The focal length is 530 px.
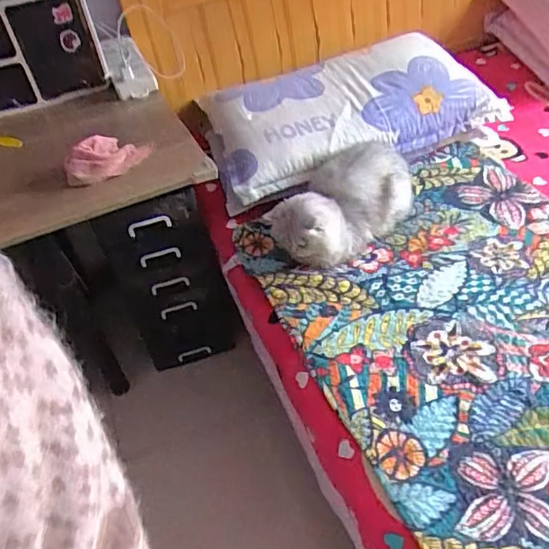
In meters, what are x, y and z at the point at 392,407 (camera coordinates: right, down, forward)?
(0.201, 0.227, 0.905)

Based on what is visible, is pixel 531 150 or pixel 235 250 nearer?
pixel 235 250

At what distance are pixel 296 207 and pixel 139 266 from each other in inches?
18.81

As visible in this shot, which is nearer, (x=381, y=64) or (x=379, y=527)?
(x=379, y=527)

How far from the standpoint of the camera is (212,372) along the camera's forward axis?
156.9 cm

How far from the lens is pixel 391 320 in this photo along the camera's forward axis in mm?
1041

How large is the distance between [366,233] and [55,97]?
754 mm

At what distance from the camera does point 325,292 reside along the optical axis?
1095 millimetres

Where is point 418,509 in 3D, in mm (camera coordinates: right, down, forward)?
(212, 346, 780)

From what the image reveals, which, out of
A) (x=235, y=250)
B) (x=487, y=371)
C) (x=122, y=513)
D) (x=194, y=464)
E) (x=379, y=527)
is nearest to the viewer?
(x=122, y=513)

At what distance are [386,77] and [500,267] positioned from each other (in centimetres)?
55.0

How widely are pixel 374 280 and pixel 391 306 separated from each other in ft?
0.243

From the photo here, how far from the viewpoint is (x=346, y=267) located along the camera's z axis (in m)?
1.140

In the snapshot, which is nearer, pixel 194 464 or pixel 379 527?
pixel 379 527

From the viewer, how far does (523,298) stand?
3.422ft

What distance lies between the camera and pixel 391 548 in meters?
0.775

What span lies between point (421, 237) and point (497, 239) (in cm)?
16.6

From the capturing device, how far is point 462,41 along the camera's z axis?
180.3 cm

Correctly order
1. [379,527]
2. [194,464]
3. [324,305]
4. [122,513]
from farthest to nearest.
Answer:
[194,464], [324,305], [379,527], [122,513]

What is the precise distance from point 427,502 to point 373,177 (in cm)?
64.4

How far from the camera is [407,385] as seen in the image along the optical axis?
3.066 ft

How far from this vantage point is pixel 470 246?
1.166 metres

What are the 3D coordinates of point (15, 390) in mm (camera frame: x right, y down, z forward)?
(-94, 42, 193)
